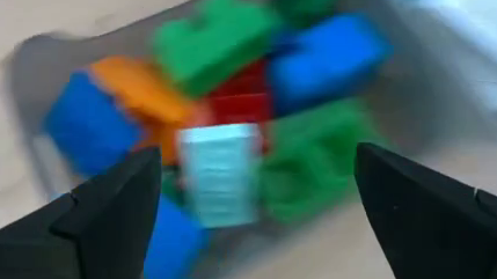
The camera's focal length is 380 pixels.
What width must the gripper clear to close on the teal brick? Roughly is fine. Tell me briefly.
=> I'd say 4 centimetres.
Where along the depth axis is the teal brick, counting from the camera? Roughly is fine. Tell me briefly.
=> Roughly 19 centimetres.
